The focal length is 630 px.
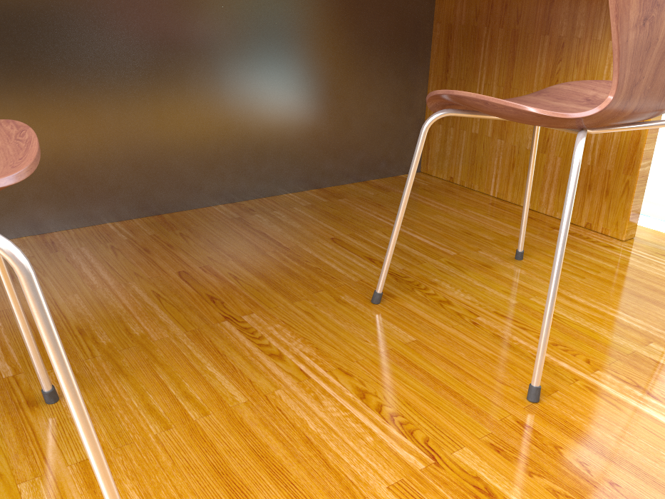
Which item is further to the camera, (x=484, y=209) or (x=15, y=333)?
(x=484, y=209)

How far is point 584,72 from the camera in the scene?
1.52m

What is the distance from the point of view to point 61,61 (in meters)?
1.34

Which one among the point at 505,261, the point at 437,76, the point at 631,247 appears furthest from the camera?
the point at 437,76

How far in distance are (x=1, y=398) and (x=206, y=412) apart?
28 centimetres

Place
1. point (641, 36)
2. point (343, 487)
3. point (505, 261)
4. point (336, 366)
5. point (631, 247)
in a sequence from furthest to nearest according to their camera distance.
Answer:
point (631, 247), point (505, 261), point (336, 366), point (641, 36), point (343, 487)

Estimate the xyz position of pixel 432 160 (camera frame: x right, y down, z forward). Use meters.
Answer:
(0.32, -0.28, 2.01)

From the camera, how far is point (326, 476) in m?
0.75

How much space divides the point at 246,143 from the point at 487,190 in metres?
0.71

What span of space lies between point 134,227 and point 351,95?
0.72 meters

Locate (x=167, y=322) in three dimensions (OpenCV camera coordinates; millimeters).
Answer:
(-280, 123, 1077)

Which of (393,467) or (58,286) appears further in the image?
(58,286)

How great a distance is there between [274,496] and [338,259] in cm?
70

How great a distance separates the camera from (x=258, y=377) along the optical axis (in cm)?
93

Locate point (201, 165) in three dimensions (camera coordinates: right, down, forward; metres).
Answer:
(-0.33, -0.21, 1.61)

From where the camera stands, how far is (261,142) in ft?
5.52

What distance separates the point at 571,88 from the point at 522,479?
73cm

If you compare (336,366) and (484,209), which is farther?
(484,209)

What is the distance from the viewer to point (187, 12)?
1.46 m

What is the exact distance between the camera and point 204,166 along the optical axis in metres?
1.61

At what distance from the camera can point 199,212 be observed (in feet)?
5.29

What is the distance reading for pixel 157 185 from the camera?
1555 millimetres

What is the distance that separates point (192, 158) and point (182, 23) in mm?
316
